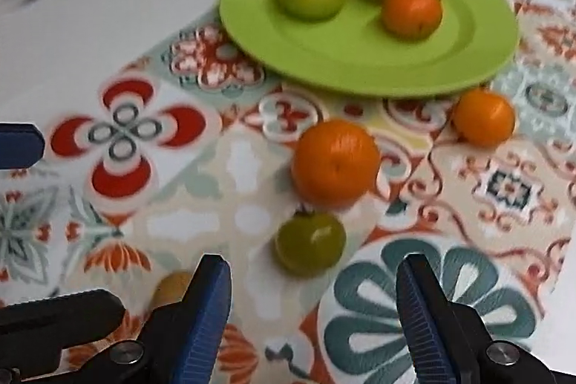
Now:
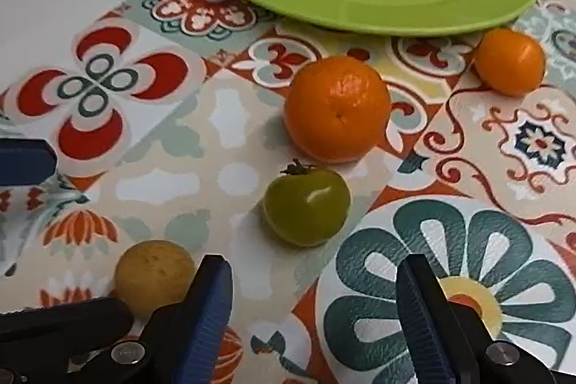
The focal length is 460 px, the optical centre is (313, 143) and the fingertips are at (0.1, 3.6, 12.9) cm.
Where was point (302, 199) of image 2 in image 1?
[307, 237]
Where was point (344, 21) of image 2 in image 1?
[341, 82]
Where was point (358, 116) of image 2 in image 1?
[352, 169]
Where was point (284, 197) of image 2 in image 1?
[292, 235]
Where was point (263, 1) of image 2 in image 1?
[270, 62]
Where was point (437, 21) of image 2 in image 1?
[422, 81]
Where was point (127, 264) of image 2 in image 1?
[161, 292]
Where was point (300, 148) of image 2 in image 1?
[304, 195]
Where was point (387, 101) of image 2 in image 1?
[377, 155]
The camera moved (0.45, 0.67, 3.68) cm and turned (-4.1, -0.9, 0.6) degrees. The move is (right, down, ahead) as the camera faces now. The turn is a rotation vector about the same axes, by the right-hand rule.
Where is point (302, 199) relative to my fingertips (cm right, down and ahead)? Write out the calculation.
Same point in image 1: (307, 237)
Lens distortion: small
Without the rotation = (307, 237) rotated by (4.1, 0.9, -0.6) degrees = (315, 203)
Shift in x = 315 - 302 = 13 px
Pixels from centre = 315 - 313 = 2 px
Depth = (focal length * move right - pixels from centre * move ahead) / shift = (460 * 0.45 - 2 * 3.68) / 13 = (207 - 7.36) / 13 = 199.64 / 13 = 15.4 cm
Right of the camera = (x - centre x) * depth / focal length = (302 - 313) * 15.4 / 460 = -0.4 cm
Down from the camera = (y - centre y) * depth / focal length = (199 - 143) * 15.4 / 460 = 1.9 cm
Offset = (right, down, depth) - fingertips = (-0.4, 1.9, 15.4) - (0.1, 3.6, 12.9) = (-0.5, -1.7, 2.5) cm
Between the fingers? no
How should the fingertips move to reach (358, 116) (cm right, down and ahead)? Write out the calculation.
Same point in image 1: (352, 169)
Lens distortion: small
Without the rotation = (352, 169) rotated by (4.1, 0.9, -0.6) degrees = (359, 136)
Shift in y = 136 - 116 = 20 px
Pixels from centre = 136 - 143 = -7 px
Depth = (focal length * move down - pixels from centre * move ahead) / shift = (460 * 0.67 - (-7) * 3.68) / 20 = (308.2 - (-25.76)) / 20 = 333.96 / 20 = 16.7 cm
Right of the camera = (x - centre x) * depth / focal length = (358 - 313) * 16.7 / 460 = 1.6 cm
Down from the camera = (y - centre y) * depth / focal length = (116 - 143) * 16.7 / 460 = -1.0 cm
Offset = (right, down, depth) - fingertips = (1.6, -1.0, 16.7) - (0.1, 3.6, 12.9) = (1.5, -4.6, 3.8) cm
Between the fingers? no
